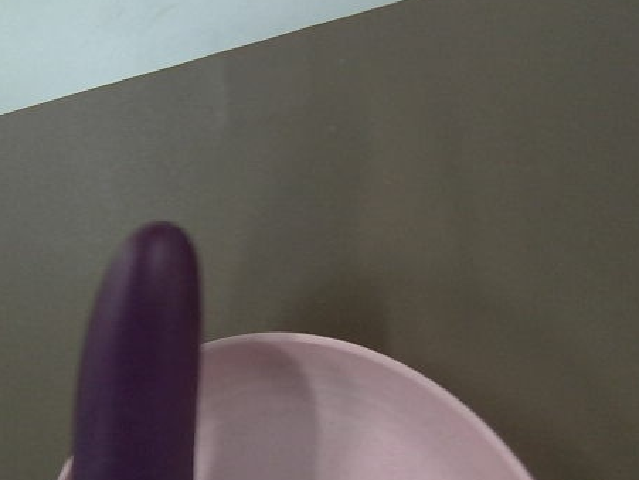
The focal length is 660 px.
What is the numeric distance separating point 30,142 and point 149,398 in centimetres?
18.3

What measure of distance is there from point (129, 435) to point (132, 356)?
2.5 centimetres

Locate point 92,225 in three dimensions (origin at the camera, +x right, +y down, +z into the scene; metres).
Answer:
(-0.107, -0.007, 0.304)

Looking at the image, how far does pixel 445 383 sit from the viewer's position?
241 mm

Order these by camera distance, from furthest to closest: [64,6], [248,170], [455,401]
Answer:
[64,6] → [248,170] → [455,401]

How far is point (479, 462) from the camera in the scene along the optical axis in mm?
216

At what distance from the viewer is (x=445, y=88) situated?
25.8 cm

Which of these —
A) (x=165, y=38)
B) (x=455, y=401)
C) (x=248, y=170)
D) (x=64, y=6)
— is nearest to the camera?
(x=455, y=401)

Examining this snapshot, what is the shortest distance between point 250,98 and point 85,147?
89 mm

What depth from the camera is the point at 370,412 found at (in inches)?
9.38

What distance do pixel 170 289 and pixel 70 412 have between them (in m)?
0.12

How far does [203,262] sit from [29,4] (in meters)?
0.31

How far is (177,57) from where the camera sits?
41.8 cm

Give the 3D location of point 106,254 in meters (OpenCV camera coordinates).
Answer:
(-0.098, 0.007, 0.299)

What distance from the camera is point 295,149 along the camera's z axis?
0.28 metres

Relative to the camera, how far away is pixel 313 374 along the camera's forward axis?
0.24 m

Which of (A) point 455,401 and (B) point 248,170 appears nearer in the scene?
(A) point 455,401

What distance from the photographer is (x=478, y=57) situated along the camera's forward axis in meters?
0.26

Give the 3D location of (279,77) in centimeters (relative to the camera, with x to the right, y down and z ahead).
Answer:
(-1.7, -7.0, 28.3)

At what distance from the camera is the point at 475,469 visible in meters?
0.22

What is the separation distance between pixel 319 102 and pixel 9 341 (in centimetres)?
18.9

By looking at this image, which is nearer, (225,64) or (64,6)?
(225,64)

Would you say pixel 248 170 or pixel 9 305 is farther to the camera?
pixel 9 305
